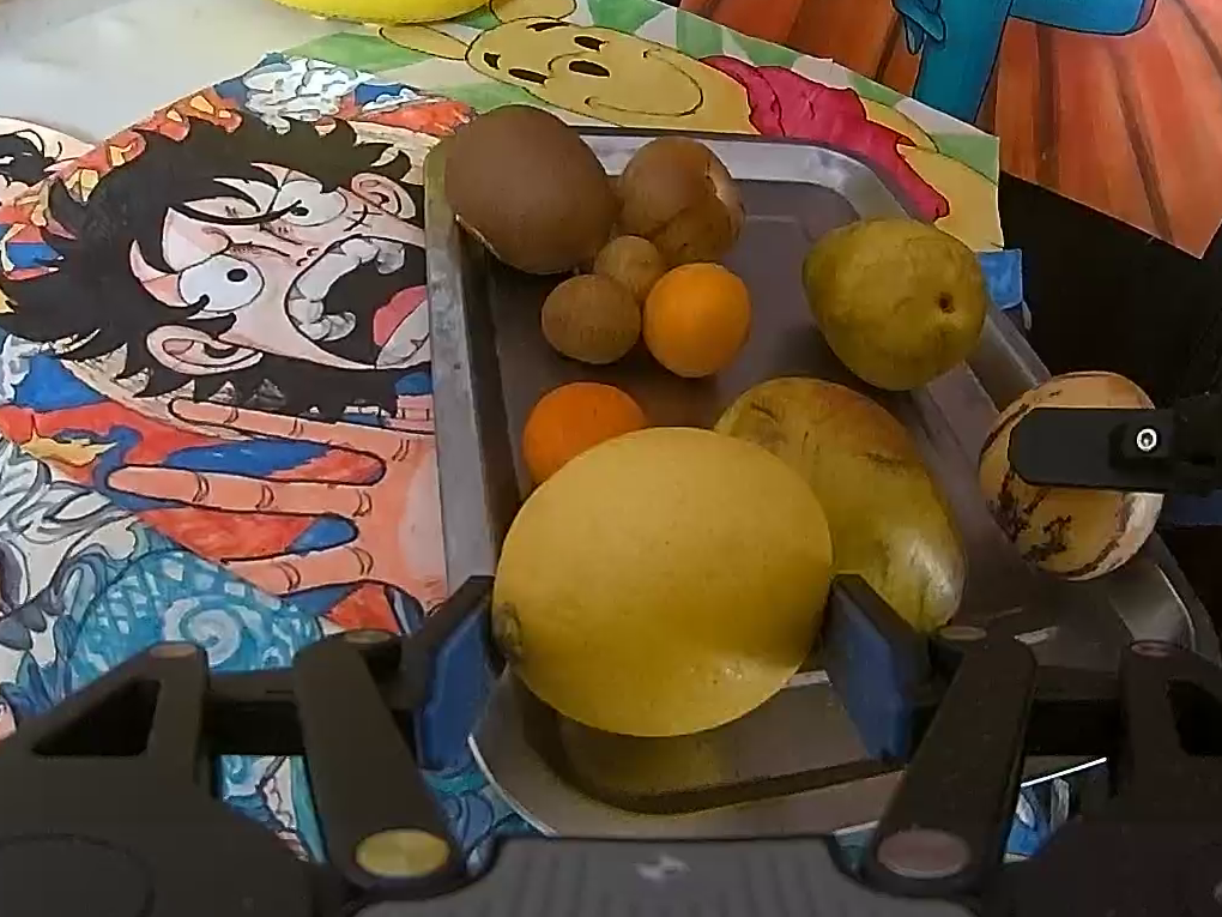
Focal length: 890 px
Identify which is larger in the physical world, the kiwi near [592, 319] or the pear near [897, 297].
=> the pear
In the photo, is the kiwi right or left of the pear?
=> left
